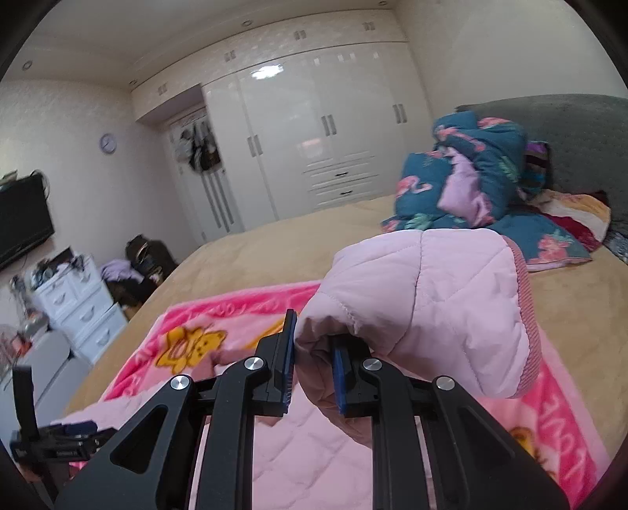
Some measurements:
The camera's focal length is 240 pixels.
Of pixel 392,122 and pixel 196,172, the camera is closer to pixel 392,122.
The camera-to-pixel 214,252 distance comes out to 1.4 m.
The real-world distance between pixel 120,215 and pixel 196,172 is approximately 1.4 m.
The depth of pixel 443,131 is 0.9 m.
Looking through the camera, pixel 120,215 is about 1.8 m away.
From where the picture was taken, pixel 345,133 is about 2.3 m away.
